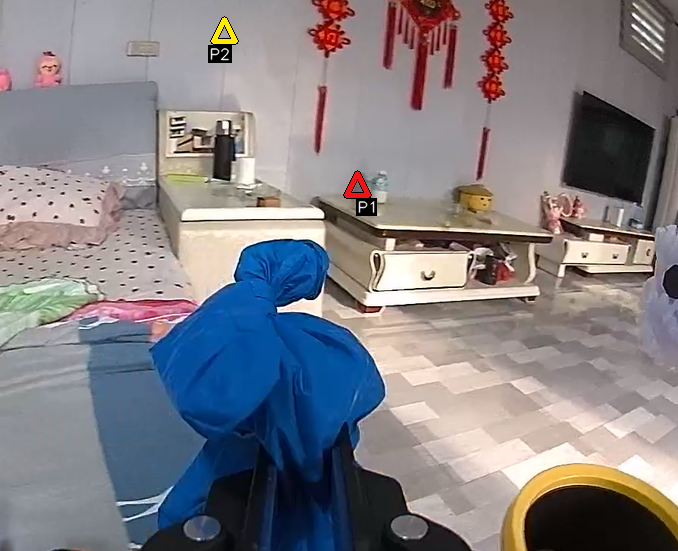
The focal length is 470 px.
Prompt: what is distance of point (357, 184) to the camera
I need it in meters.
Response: 2.78

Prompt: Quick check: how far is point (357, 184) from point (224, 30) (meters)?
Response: 1.20

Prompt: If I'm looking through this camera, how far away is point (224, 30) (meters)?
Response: 2.14

